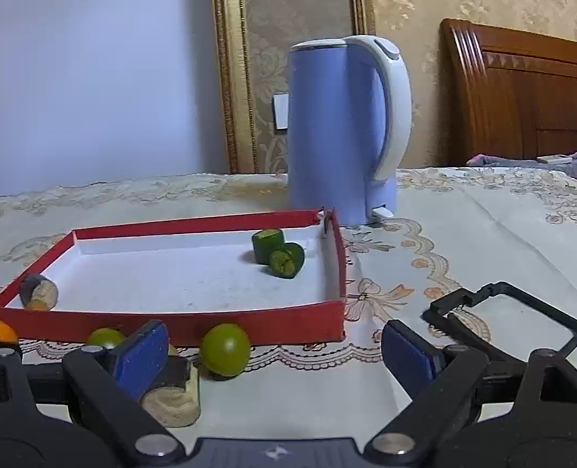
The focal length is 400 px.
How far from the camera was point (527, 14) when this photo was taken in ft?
3.35

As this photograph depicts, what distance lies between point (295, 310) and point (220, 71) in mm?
824

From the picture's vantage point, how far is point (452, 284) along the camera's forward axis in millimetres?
348

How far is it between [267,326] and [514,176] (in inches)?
24.33

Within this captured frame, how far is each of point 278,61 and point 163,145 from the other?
0.40m

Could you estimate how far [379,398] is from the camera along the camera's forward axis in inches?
9.11

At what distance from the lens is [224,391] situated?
0.814ft

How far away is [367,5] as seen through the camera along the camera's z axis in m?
0.93

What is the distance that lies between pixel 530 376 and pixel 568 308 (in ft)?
0.93

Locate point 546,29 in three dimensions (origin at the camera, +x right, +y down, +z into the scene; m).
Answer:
(0.891, -0.694, 1.043)

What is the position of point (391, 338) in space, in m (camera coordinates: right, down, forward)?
(0.032, 0.032, 0.120)

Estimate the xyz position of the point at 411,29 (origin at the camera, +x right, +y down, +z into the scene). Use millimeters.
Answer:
(356, -583, 1010)

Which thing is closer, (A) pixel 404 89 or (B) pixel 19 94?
(A) pixel 404 89

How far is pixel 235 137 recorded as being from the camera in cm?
100.1

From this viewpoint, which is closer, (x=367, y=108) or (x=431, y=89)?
(x=367, y=108)

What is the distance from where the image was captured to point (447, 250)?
1.354 feet

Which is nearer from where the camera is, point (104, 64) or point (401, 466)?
point (401, 466)

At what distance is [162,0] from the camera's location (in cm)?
94.3

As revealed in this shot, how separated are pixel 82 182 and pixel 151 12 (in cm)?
53.5

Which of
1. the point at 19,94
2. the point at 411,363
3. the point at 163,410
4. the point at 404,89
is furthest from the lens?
the point at 19,94

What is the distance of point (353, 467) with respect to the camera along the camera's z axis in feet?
0.17

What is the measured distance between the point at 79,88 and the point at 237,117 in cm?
48.9

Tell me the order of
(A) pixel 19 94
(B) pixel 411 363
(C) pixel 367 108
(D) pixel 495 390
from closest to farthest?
(D) pixel 495 390 < (B) pixel 411 363 < (C) pixel 367 108 < (A) pixel 19 94
